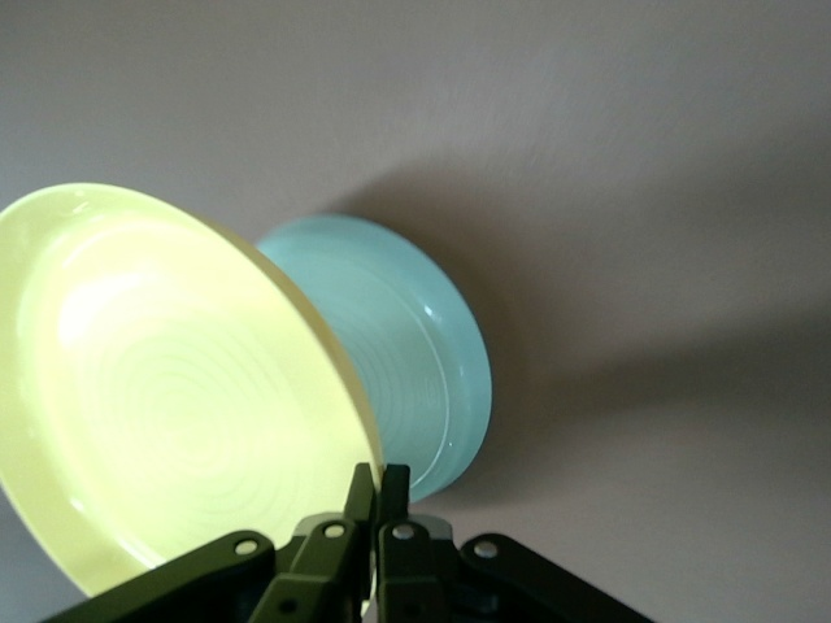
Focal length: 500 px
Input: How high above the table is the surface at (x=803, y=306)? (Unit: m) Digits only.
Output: 0.00
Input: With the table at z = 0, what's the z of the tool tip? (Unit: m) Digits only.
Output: 0.11
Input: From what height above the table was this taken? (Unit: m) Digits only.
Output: 0.23
